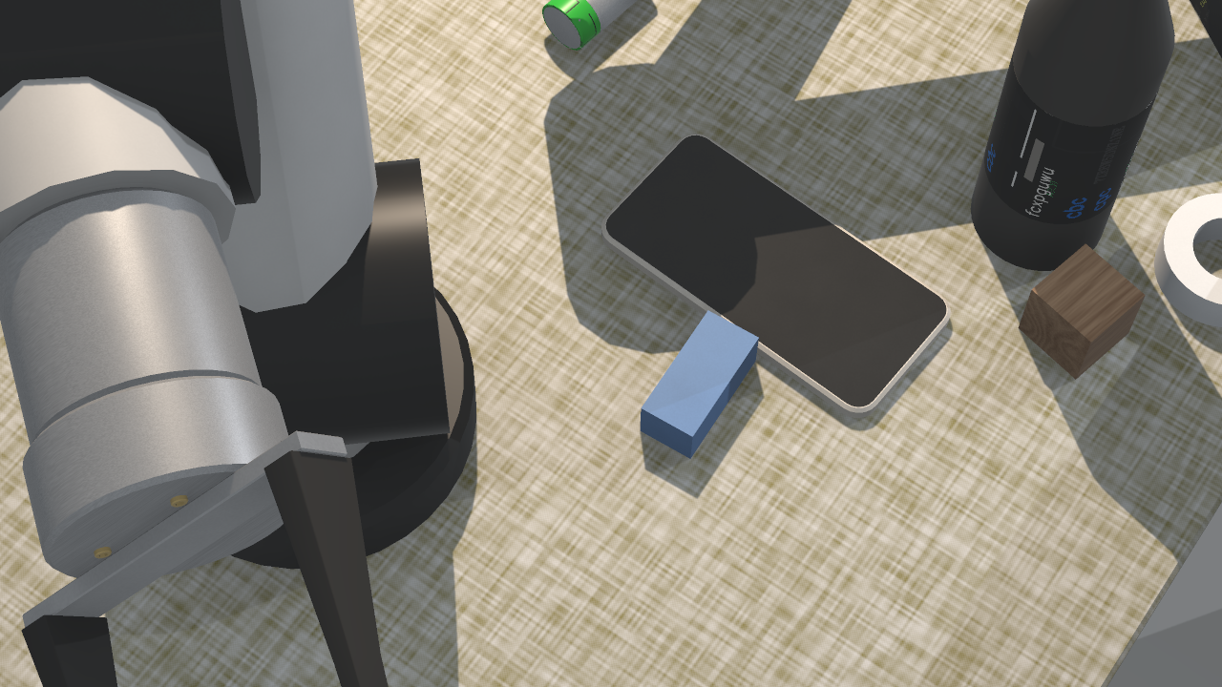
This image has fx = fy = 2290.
depth of the phone @ (777, 274)
A. 99.9 cm B. 183.6 cm
Answer:
A. 99.9 cm
depth of the block @ (699, 384)
A. 95.8 cm B. 53.1 cm
Answer:
A. 95.8 cm
depth of the spot at pixel (73, 686)
A. 106.0 cm B. 66.7 cm C. 168.6 cm
Answer:
B. 66.7 cm
depth of the spot at pixel (819, 276)
A. 99.9 cm B. 35.2 cm C. 59.3 cm D. 20.9 cm
Answer:
A. 99.9 cm
depth of the spot at pixel (253, 313)
A. 155.2 cm B. 45.1 cm C. 83.7 cm
Answer:
C. 83.7 cm
